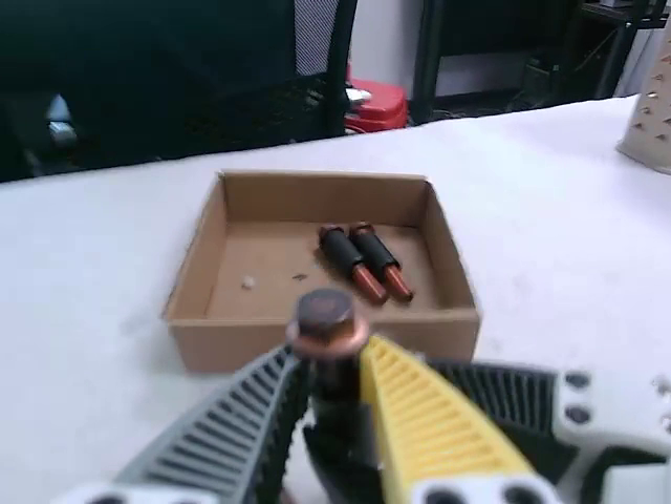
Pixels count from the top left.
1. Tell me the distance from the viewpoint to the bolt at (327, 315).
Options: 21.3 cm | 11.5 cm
11.5 cm
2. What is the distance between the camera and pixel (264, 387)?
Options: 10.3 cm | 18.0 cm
10.3 cm
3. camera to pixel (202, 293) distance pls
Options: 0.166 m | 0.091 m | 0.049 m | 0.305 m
0.305 m
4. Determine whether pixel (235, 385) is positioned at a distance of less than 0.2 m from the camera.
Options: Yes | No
Yes
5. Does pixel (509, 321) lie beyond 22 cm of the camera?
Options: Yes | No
Yes
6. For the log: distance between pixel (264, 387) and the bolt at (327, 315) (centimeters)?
2.3 cm
